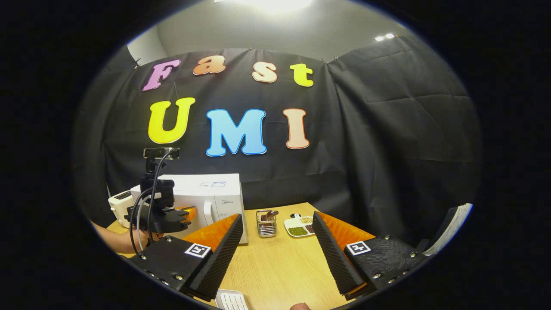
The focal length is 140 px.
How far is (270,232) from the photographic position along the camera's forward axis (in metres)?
0.459

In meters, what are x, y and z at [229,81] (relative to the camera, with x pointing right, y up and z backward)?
(-0.310, 0.560, -0.731)

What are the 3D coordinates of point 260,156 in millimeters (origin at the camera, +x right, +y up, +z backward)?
(-97, 5, -795)

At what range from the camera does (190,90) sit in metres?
0.650

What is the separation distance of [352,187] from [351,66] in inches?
40.98

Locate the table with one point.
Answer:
(275, 267)

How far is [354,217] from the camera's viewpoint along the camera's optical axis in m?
0.818

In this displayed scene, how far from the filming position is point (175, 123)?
24.76 inches

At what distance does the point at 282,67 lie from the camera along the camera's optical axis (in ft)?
2.798

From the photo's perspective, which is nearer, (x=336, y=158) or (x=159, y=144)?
(x=159, y=144)

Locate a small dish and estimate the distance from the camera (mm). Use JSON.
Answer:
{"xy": [299, 226], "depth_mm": 521}

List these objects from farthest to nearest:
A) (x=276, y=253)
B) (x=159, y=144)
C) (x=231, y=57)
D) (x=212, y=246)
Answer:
(x=231, y=57)
(x=159, y=144)
(x=276, y=253)
(x=212, y=246)

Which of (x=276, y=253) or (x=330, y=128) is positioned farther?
(x=330, y=128)

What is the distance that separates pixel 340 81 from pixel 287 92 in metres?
0.474

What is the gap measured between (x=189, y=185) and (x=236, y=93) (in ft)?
2.166

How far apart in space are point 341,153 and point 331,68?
87.5 cm

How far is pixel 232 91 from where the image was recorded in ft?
2.434

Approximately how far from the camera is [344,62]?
772mm

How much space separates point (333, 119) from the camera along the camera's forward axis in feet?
3.032
